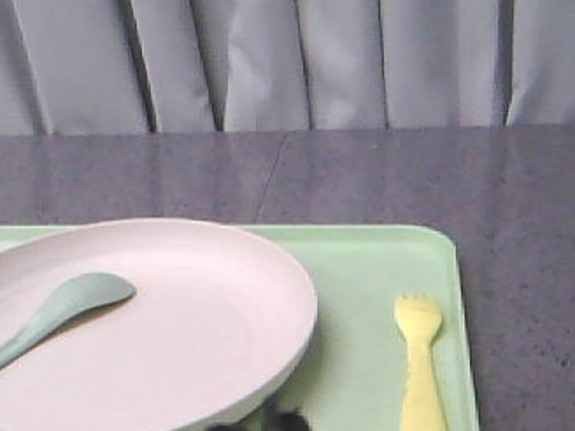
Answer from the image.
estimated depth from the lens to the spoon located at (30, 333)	0.473 m
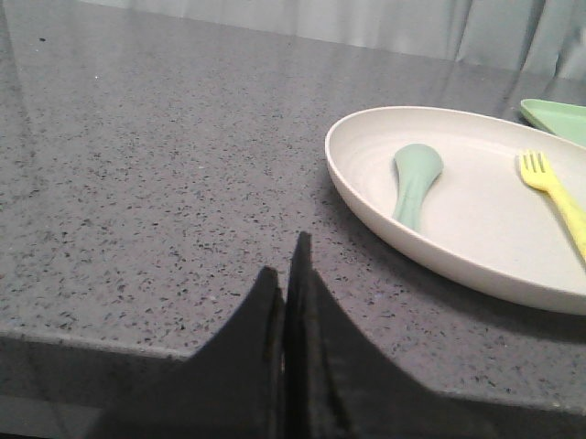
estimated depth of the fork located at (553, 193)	0.311 m
